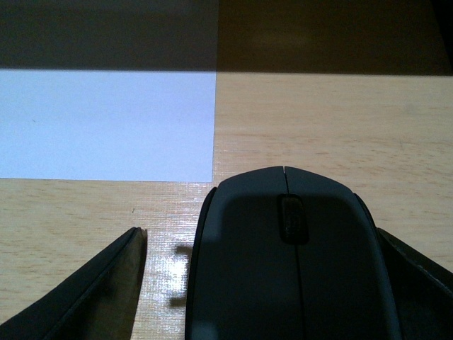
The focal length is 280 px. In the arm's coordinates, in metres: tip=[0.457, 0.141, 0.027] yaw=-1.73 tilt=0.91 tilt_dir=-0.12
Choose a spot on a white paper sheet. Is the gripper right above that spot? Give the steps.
White paper sheet: pixel (106, 125)
Spot straight below the gripper: (248, 236)
Offset right in the image ≈ -0.063 m
Offset up in the image ≈ 0.049 m
Image right, in the arm's axes = (cos(yaw), sin(yaw)) = (cos(-1.73), sin(-1.73)) = (-0.159, -0.987)
Image up, in the arm's axes = (-sin(yaw), cos(yaw)) = (0.987, -0.159)
Move = offset right × image right + offset up × image up = -0.063 × (-0.159, -0.987) + 0.049 × (0.987, -0.159) = (0.058, 0.054) m
Goal = tip + move = (0.457, 0.141) + (0.058, 0.054) = (0.515, 0.195) m
Length of the move = √(0.058² + 0.054²) = 0.079 m
Lined up (within 0.02 m)? 0.079 ≥ 0.02, so no
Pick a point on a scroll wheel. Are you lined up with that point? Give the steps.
Scroll wheel: pixel (292, 219)
Spot straight below the gripper: (248, 236)
Offset right in the image ≈ 0.013 m
Offset up in the image ≈ 0.003 m
Image right, in the arm's axes = (cos(yaw), sin(yaw)) = (cos(-1.73), sin(-1.73)) = (-0.159, -0.987)
Image up, in the arm's axes = (-sin(yaw), cos(yaw)) = (0.987, -0.159)
Move = offset right × image right + offset up × image up = 0.013 × (-0.159, -0.987) + 0.003 × (0.987, -0.159) = (0.001, -0.013) m
Goal = tip + move = (0.457, 0.141) + (0.001, -0.013) = (0.458, 0.128) m
Length of the move = √(0.001² + (-0.013)²) = 0.013 m
Lined up (within 0.02 m)? 0.013 < 0.02, so yes
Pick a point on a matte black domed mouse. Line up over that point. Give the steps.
Matte black domed mouse: pixel (289, 276)
Spot straight below the gripper: (248, 236)
Offset right in the image ≈ 0.010 m
Offset up in the image ≈ -0.014 m
Image right, in the arm's axes = (cos(yaw), sin(yaw)) = (cos(-1.73), sin(-1.73)) = (-0.159, -0.987)
Image up, in the arm's axes = (-sin(yaw), cos(yaw)) = (0.987, -0.159)
Move = offset right × image right + offset up × image up = 0.010 × (-0.159, -0.987) + (-0.014) × (0.987, -0.159) = (-0.015, -0.008) m
Goal = tip + move = (0.457, 0.141) + (-0.015, -0.008) = (0.442, 0.133) m
Length of the move = √((-0.015)² + (-0.008)²) = 0.017 m
Lined up already (within 0.02 m)? 0.017 < 0.02, so yes
